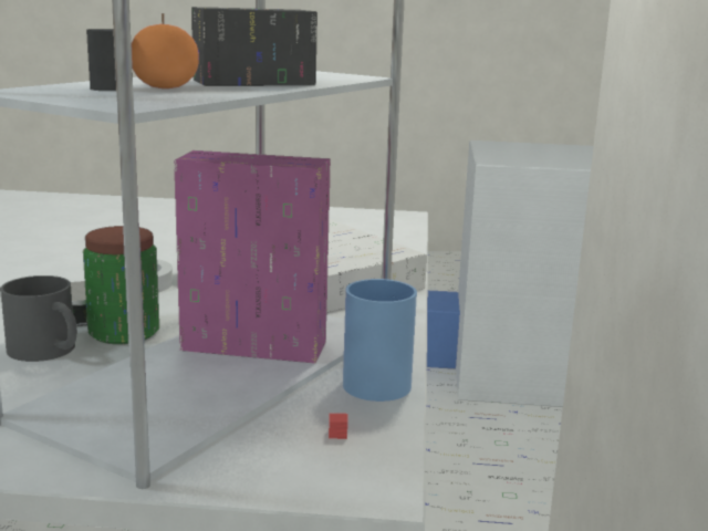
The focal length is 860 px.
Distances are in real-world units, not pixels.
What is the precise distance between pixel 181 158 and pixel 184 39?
0.592ft

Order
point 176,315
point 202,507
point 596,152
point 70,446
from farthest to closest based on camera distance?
point 596,152
point 176,315
point 70,446
point 202,507

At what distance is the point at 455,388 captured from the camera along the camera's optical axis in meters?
2.913

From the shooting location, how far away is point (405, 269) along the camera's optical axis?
125.1cm

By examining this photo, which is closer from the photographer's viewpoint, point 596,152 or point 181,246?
point 181,246

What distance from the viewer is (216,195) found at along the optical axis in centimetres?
95.5

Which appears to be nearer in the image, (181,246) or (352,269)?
(181,246)

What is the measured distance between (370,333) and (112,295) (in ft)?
1.079

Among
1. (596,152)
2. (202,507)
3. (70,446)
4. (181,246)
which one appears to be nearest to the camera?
(202,507)

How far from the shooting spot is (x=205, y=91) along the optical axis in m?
0.824

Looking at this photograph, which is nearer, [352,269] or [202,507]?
[202,507]

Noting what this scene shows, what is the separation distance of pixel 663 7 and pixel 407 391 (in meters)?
0.703

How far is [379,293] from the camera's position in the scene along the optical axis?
970 mm

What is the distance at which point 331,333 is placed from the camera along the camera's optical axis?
3.567ft

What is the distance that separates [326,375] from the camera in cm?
98.7

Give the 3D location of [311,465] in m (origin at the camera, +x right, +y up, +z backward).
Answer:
(-0.040, -0.185, -0.800)

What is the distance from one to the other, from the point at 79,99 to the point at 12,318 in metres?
0.352

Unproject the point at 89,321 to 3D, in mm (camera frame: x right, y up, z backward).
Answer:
(-324, -68, -1055)

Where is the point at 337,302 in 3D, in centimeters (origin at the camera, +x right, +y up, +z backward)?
(-2.2, -5.1, -118.6)

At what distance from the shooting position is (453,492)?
2305mm

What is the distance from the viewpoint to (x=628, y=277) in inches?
53.08

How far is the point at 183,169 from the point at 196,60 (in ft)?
0.538

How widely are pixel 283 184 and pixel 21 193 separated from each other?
104.0 cm
